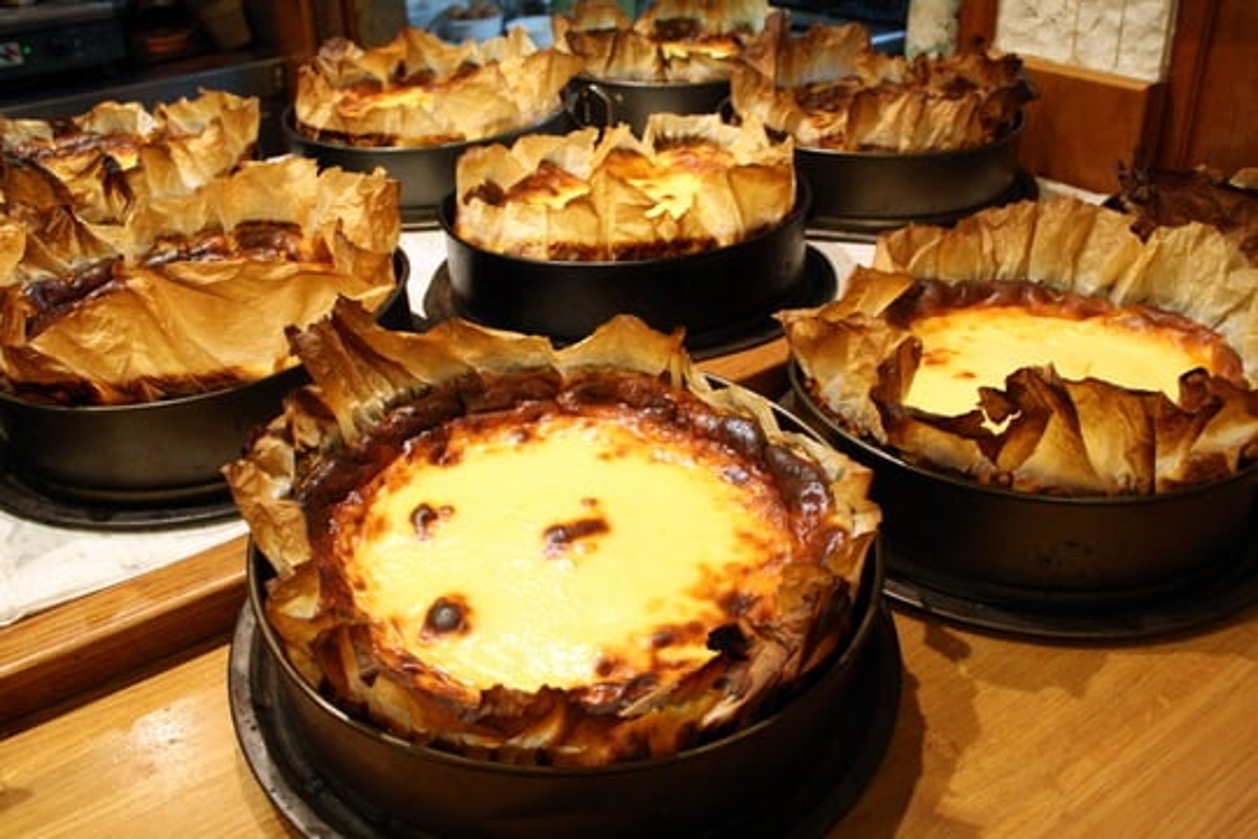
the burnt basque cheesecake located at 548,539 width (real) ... 0.21 m
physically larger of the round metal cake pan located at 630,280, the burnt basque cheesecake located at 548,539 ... the burnt basque cheesecake
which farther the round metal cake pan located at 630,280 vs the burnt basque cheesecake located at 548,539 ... the round metal cake pan
